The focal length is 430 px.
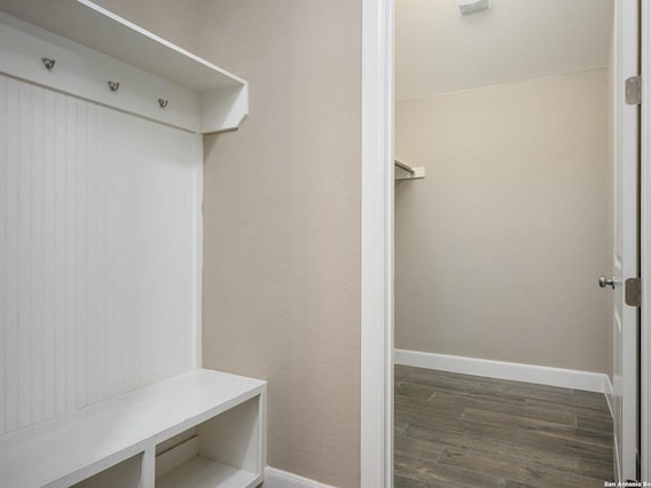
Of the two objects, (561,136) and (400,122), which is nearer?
(561,136)

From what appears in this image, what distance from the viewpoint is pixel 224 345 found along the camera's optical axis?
183 centimetres

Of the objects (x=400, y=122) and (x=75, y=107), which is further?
(x=400, y=122)

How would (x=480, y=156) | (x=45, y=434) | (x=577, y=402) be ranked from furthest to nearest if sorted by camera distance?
(x=480, y=156) → (x=577, y=402) → (x=45, y=434)

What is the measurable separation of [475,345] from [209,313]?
2.22 m

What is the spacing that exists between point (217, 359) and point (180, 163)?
854 millimetres

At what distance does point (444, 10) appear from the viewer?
8.11 ft

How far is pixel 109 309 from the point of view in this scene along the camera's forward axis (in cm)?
155

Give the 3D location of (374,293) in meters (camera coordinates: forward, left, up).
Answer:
(1.50, -0.17, -0.18)

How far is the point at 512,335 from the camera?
3.13m

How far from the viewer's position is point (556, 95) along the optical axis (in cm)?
297

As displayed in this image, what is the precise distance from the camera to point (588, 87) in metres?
2.87

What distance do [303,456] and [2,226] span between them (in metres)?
1.27

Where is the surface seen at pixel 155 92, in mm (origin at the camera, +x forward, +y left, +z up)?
(1665, 658, 588)

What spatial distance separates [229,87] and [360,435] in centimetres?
147

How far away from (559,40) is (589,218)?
1.18 meters

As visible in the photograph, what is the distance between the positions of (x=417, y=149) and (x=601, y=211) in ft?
4.57

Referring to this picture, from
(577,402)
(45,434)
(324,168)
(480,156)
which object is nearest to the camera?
(45,434)

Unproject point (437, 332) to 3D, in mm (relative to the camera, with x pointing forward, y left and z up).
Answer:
(3414, -903, -716)

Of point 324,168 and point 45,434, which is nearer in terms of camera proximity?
point 45,434

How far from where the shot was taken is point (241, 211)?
1.79 meters

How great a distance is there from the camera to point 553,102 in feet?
9.78

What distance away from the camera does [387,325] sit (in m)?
1.51
